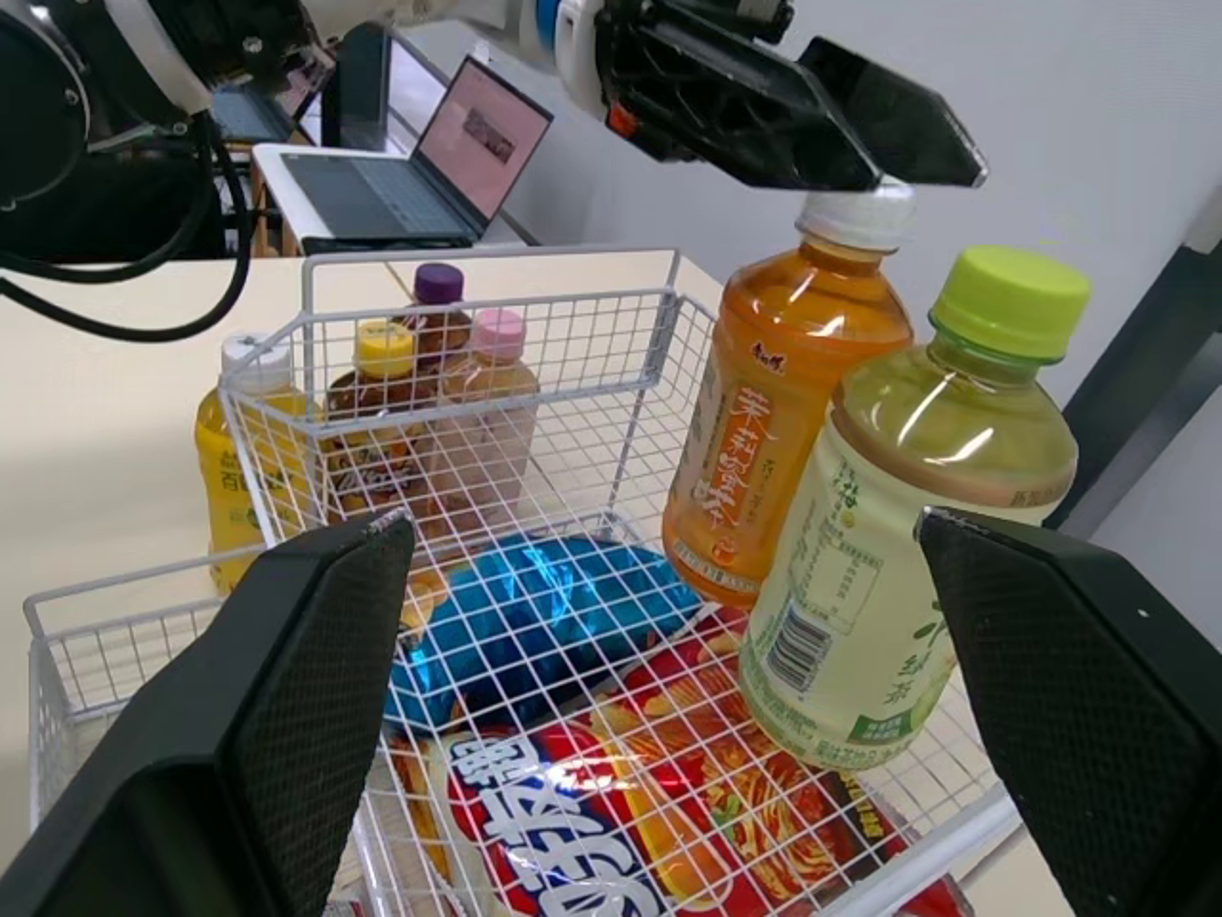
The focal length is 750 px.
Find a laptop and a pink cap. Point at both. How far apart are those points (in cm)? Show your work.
Laptop: pixel (434, 199), depth ~ 121.7 cm
Pink cap: pixel (499, 335), depth ~ 40.6 cm
Offset in the image plane ~ 43.3 cm
Depth offset = 121.7 - 40.6 = 81.1 cm
Total distance = sqrt(offset in the image plane**2 + depth offset**2) = sqrt(43.3**2 + 81.1**2) = 91.9 cm
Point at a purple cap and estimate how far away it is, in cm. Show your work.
Pixel: (440, 281)
Edge pixels: (415, 283), (463, 283)
Apparent size = 463 - 415 = 48 px
Real size ~ 2.8 cm
Depth = focal length * real size / apparent size = 750 * 2.8 / 48 = 43.8 cm
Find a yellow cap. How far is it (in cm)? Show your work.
Pixel: (1012, 300)
Edge pixels: (952, 274), (1073, 327)
Apparent size = sqrt((1073 - 952)**2 + (327 - 274)**2) = 132 px
Real size ~ 2.7 cm
Depth = focal length * real size / apparent size = 750 * 2.7 / 132 = 15.3 cm
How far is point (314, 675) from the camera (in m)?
0.068
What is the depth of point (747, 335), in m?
0.223
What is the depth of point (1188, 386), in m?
0.649
